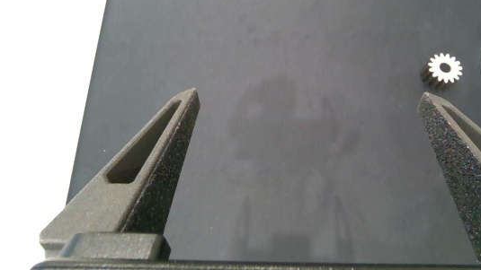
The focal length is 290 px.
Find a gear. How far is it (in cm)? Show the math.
Location: (441, 72)
Edge pixels: (431, 86), (454, 57)
Apparent size = sqrt((454 - 431)^2 + (86 - 57)^2) = 37 px
True size ≈ 4.7 cm
Depth = focal length * true size / apparent size = 290 * 4.7 / 37 = 36.8 cm
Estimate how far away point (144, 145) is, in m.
0.091
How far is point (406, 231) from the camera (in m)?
0.326
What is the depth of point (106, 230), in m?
0.065
